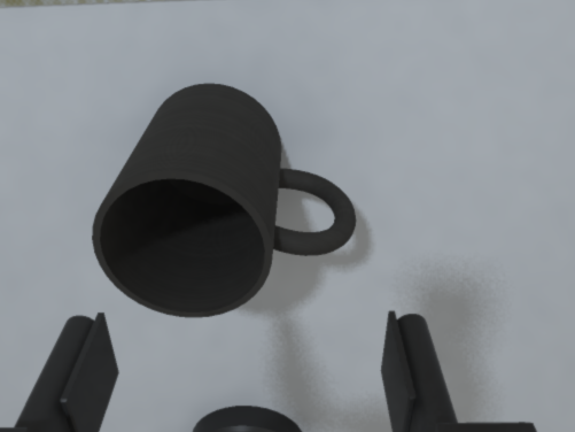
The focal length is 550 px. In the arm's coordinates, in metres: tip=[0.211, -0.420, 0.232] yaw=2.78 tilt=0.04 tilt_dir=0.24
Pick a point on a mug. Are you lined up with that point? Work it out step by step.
Mug: pixel (199, 224)
Where the gripper would land: (277, 108)
Offset right in the picture ≈ -0.041 m
Offset up in the picture ≈ -0.053 m
Picture right, in the arm's axes = (cos(yaw), sin(yaw)) = (cos(2.78), sin(2.78)) = (-0.935, 0.354)
Picture up, in the arm's axes = (-sin(yaw), cos(yaw)) = (-0.354, -0.935)
Move = offset right × picture right + offset up × picture up = -0.041 × (-0.935, 0.354) + (-0.053) × (-0.354, -0.935) = (0.057, 0.035) m
New position = tip + move = (0.211, -0.420) + (0.057, 0.035) = (0.268, -0.385) m
Length of the move = √(0.057² + 0.035²) = 0.067 m
Lined up (within 0.02 m)? 0.067 ≥ 0.02, so no
